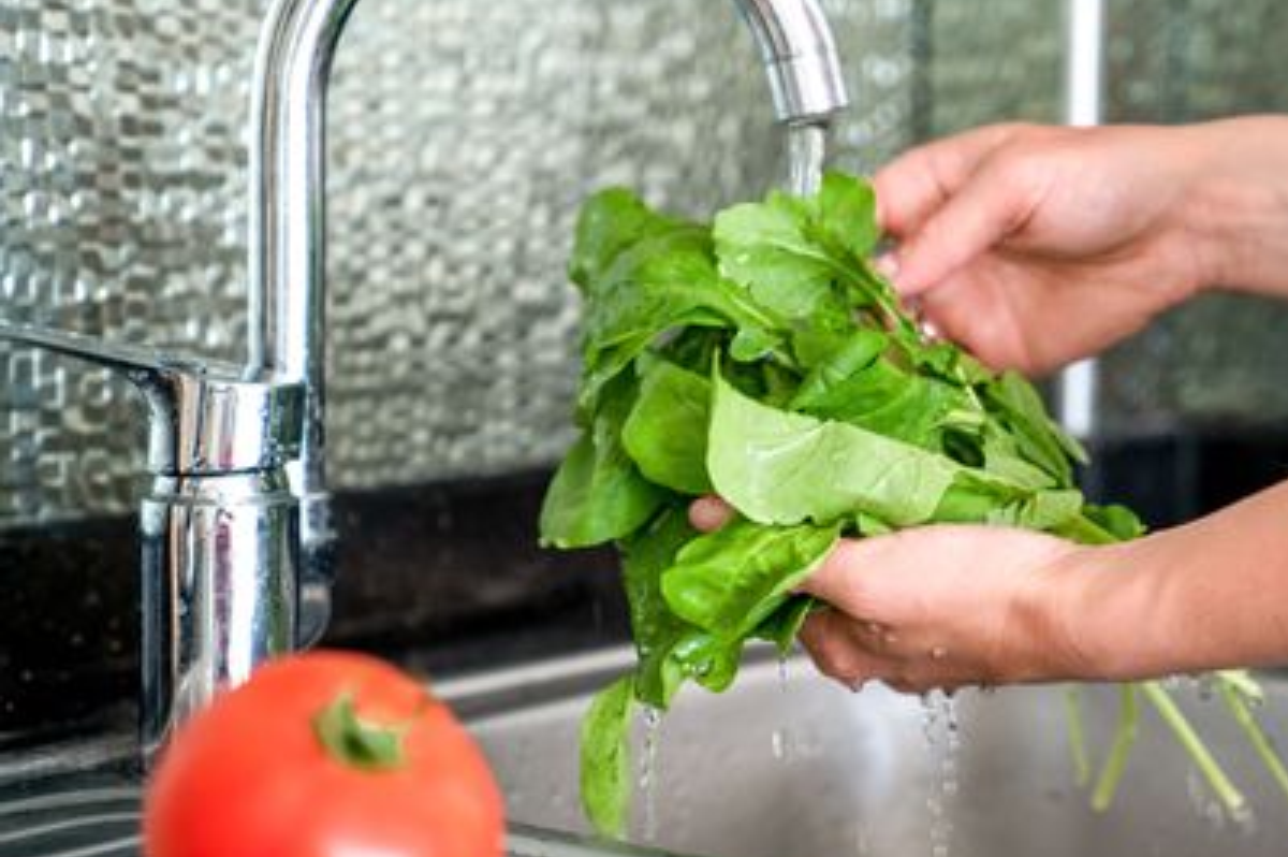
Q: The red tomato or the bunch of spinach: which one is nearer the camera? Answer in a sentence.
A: Pretty sure it's the red tomato.
